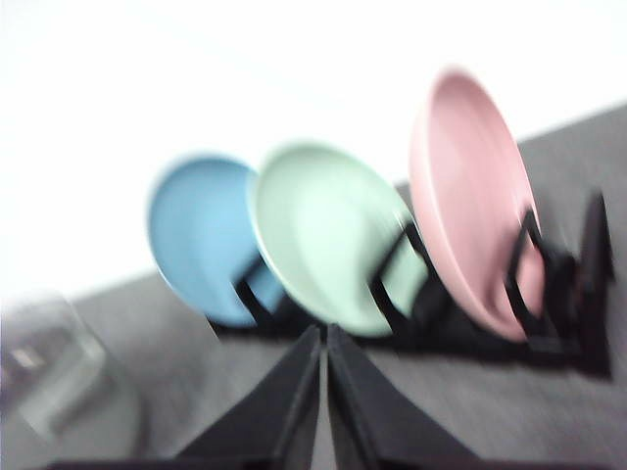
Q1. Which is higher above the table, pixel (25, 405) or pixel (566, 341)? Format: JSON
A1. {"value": "pixel (25, 405)"}

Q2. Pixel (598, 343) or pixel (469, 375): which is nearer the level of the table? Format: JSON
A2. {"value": "pixel (469, 375)"}

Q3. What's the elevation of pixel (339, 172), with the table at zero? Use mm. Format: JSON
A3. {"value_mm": 129}

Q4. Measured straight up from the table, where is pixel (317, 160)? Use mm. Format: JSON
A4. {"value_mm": 152}

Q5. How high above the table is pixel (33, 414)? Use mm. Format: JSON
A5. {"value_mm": 115}

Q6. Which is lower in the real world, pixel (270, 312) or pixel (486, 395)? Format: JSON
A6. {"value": "pixel (486, 395)"}

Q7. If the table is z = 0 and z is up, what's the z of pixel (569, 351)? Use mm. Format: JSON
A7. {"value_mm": 18}

